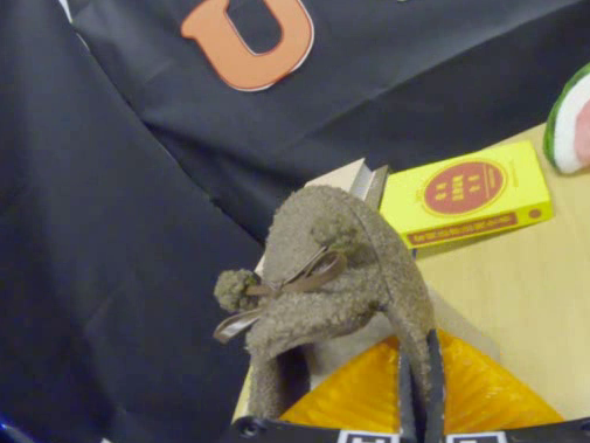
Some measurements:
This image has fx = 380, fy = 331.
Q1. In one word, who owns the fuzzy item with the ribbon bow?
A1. Unknown

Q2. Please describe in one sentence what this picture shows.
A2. A gripper with orange fingers holds a fuzzy greyish-brown item with a ribbon bow and pom-poms above a light-coloured surface, with a yellow box nearby and dark fabric behind.

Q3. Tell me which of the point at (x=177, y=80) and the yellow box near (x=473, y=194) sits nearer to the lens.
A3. The yellow box near (x=473, y=194)

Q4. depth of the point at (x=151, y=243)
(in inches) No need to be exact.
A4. Around 39 in

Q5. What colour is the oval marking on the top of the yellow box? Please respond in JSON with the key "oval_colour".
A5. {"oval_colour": "red"}

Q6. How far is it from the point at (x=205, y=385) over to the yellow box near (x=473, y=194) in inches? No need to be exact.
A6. Around 37 in

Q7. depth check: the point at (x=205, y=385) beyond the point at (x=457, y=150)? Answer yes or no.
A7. Yes

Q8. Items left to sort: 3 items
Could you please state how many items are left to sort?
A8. There are 3 items left to sort.

